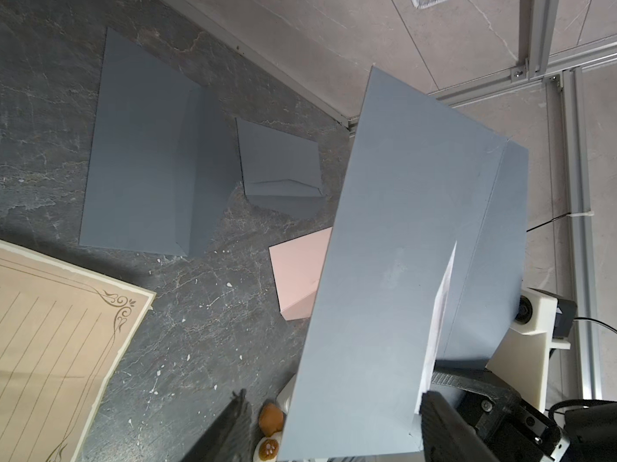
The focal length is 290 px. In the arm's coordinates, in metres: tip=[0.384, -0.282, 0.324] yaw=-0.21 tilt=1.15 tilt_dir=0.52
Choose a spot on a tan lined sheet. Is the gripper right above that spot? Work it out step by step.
Tan lined sheet: pixel (19, 352)
Spot straight below the gripper: (29, 348)
Error right in the picture ≈ -0.006 m
Error up in the picture ≈ -0.002 m
Picture right, in the arm's axes = (cos(yaw), sin(yaw)) = (cos(-0.21), sin(-0.21)) = (0.978, -0.208)
Picture up, in the arm's axes = (-sin(yaw), cos(yaw)) = (0.208, 0.978)
Move = error right × picture right + error up × picture up = -0.006 × (0.978, -0.208) + (-0.002) × (0.208, 0.978) = (-0.006, -0.001) m
New position = tip + move = (0.384, -0.282) + (-0.006, -0.001) = (0.378, -0.283) m
Distance to move = √((-0.006)² + (-0.001)²) = 0.006 m
Lined up (within 0.02 m)? 0.006 < 0.02, so yes
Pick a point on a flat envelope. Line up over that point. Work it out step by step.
Flat envelope: pixel (147, 165)
Spot straight below the gripper: (29, 348)
Error right in the picture ≈ 0.070 m
Error up in the picture ≈ 0.185 m
Picture right, in the arm's axes = (cos(yaw), sin(yaw)) = (cos(-0.21), sin(-0.21)) = (0.978, -0.208)
Picture up, in the arm's axes = (-sin(yaw), cos(yaw)) = (0.208, 0.978)
Move = error right × picture right + error up × picture up = 0.070 × (0.978, -0.208) + 0.185 × (0.208, 0.978) = (0.107, 0.166) m
New position = tip + move = (0.384, -0.282) + (0.107, 0.166) = (0.491, -0.116) m
Distance to move = √(0.107² + 0.166²) = 0.197 m
Lined up already (within 0.02 m)? 0.197 ≥ 0.02, so no
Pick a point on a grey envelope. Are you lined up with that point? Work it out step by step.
Grey envelope: pixel (395, 269)
Spot straight below the gripper: (29, 348)
Error right in the picture ≈ 0.083 m
Error up in the picture ≈ 0.053 m
Picture right, in the arm's axes = (cos(yaw), sin(yaw)) = (cos(-0.21), sin(-0.21)) = (0.978, -0.208)
Picture up, in the arm's axes = (-sin(yaw), cos(yaw)) = (0.208, 0.978)
Move = error right × picture right + error up × picture up = 0.083 × (0.978, -0.208) + 0.053 × (0.208, 0.978) = (0.092, 0.035) m
New position = tip + move = (0.384, -0.282) + (0.092, 0.035) = (0.476, -0.247) m
Distance to move = √(0.092² + 0.035²) = 0.098 m
Lined up (within 0.02 m)? 0.098 ≥ 0.02, so no
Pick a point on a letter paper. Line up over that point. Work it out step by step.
Letter paper: pixel (440, 310)
Spot straight below the gripper: (29, 348)
Error right in the picture ≈ 0.124 m
Error up in the picture ≈ 0.029 m
Picture right, in the arm's axes = (cos(yaw), sin(yaw)) = (cos(-0.21), sin(-0.21)) = (0.978, -0.208)
Picture up, in the arm's axes = (-sin(yaw), cos(yaw)) = (0.208, 0.978)
Move = error right × picture right + error up × picture up = 0.124 × (0.978, -0.208) + 0.029 × (0.208, 0.978) = (0.127, 0.003) m
New position = tip + move = (0.384, -0.282) + (0.127, 0.003) = (0.511, -0.279) m
Distance to move = √(0.127² + 0.003²) = 0.127 m
Lined up already (within 0.02 m)? 0.127 ≥ 0.02, so no
